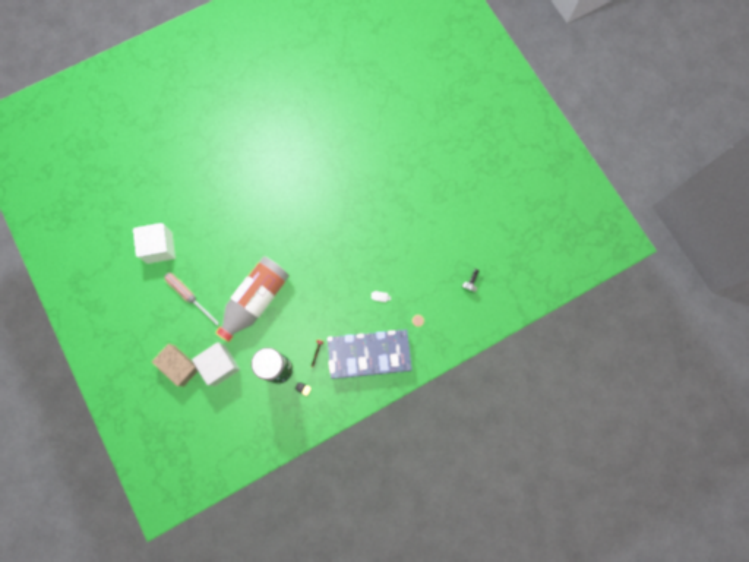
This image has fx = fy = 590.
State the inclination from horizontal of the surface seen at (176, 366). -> ~0°
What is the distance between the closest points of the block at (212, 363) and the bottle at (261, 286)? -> ~0.4 inches
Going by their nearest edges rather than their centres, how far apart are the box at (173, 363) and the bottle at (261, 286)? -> ~2.7 inches
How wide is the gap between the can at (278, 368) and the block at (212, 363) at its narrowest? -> ~1.8 inches
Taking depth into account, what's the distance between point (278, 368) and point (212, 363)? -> ~6.0 inches
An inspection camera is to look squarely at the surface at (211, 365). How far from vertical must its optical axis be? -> ~0°
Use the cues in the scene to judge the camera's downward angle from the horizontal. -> ~77°
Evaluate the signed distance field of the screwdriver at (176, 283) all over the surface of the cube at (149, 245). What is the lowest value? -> ~1.2 inches
